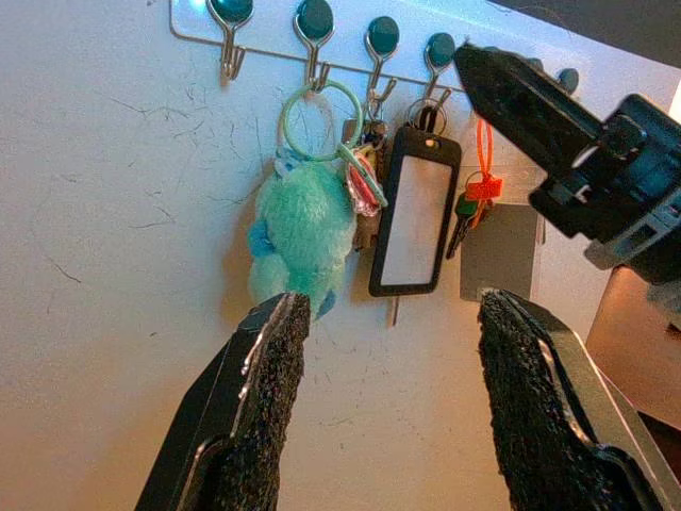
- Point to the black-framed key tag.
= (414,218)
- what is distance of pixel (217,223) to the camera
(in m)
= 0.175
